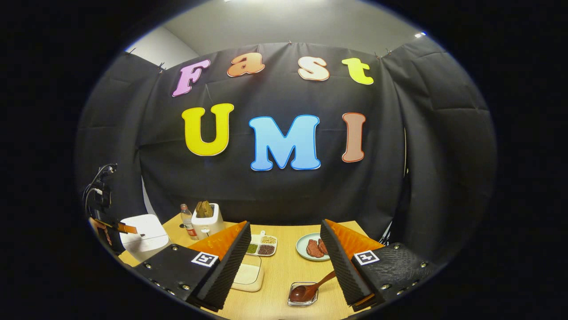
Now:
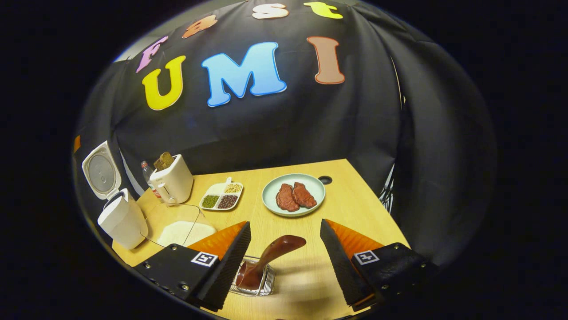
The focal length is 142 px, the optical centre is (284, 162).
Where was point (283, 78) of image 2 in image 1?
[319, 156]
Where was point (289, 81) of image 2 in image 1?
[323, 159]
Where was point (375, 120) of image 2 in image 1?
[380, 189]
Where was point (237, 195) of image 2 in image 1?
[273, 246]
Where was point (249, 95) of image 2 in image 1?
[289, 168]
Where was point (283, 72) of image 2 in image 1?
[319, 150]
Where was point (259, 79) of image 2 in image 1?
[299, 154]
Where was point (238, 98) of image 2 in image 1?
[279, 168]
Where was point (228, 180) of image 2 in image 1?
[262, 233]
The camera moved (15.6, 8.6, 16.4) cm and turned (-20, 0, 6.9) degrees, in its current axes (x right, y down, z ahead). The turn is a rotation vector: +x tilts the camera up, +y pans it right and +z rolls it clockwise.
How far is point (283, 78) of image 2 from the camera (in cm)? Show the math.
Match in image 1: (319, 156)
Lens distortion: too large to triangulate
Depth by eye: about 47.3 cm
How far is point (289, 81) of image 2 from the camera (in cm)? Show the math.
Match in image 1: (323, 159)
Lens distortion: too large to triangulate
Depth by eye: about 48.1 cm
